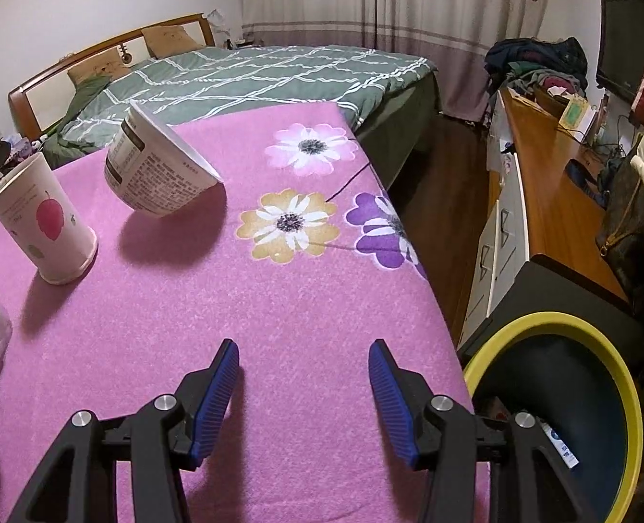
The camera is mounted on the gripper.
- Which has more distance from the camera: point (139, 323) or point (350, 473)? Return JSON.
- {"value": "point (139, 323)"}
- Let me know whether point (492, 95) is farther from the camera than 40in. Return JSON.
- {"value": true}
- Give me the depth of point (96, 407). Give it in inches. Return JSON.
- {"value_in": 4.0}
